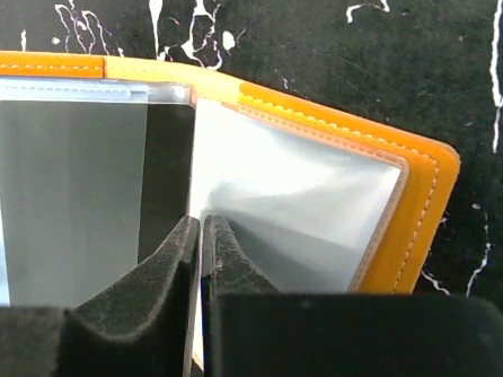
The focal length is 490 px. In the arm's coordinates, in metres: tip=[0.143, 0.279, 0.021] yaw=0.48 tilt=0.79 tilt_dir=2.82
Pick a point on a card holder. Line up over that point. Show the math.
Card holder: at (328, 184)
Spot straight below the gripper: (216, 217)
Offset right in the picture: about 0.043 m
Offset up in the picture: about 0.026 m
Picture right, in the arm's axes = (cos(yaw), sin(yaw)) = (cos(0.48), sin(0.48)) = (0.887, 0.462)
Picture up, in the arm's axes = (-sin(yaw), cos(yaw)) = (-0.462, 0.887)
Move = offset right * picture right + offset up * picture up = 0.043 * (0.887, 0.462) + 0.026 * (-0.462, 0.887) = (0.026, 0.043) m
Target = tip + move = (0.143, 0.279) + (0.026, 0.043) = (0.169, 0.322) m
Length of the move = sqrt(0.026^2 + 0.043^2) = 0.050 m
Lined up before moving (within 0.02 m)? 0.050 >= 0.02, so no
